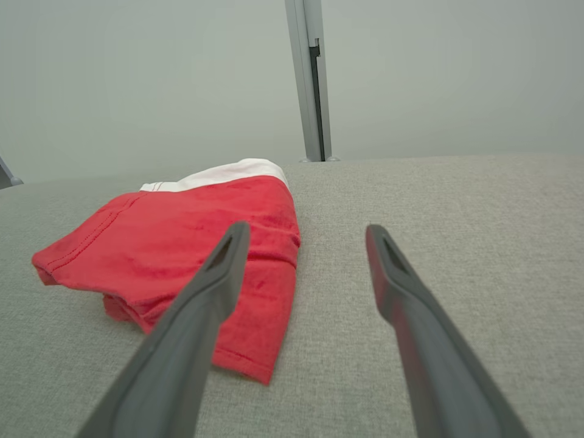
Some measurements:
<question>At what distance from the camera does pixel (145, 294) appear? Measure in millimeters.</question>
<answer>Measured from the camera, pixel (145, 294) is 163 millimeters away.</answer>
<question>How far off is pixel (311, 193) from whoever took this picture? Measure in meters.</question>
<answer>The camera sees pixel (311, 193) at a depth of 0.333 meters.</answer>
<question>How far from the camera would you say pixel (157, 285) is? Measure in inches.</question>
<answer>The camera is separated from pixel (157, 285) by 6.7 inches.</answer>
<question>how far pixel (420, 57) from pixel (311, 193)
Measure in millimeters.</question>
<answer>The direct distance between pixel (420, 57) and pixel (311, 193) works out to 417 millimeters.</answer>
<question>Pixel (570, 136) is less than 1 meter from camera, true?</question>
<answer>Yes</answer>
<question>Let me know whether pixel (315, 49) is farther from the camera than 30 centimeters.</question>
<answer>Yes</answer>
